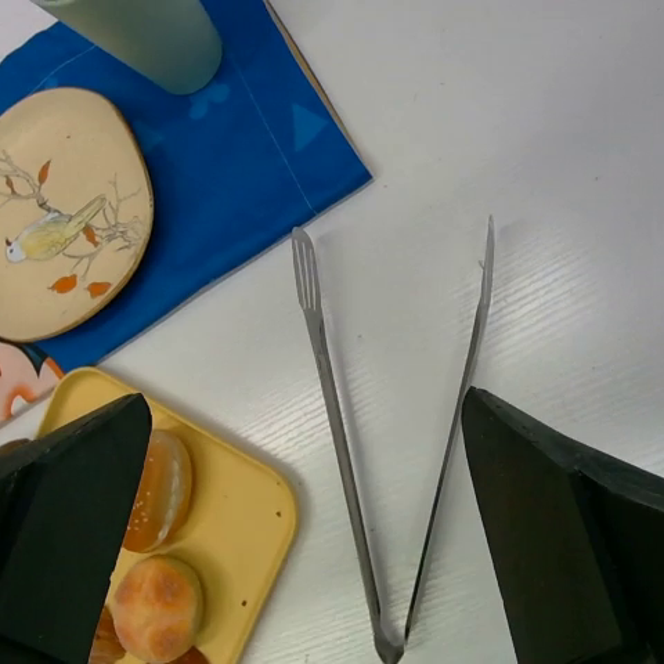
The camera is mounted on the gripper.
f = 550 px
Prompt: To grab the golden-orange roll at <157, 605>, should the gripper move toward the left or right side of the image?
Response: left

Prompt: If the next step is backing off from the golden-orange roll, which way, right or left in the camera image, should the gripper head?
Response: right

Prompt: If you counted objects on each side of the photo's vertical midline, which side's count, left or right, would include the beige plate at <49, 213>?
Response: left

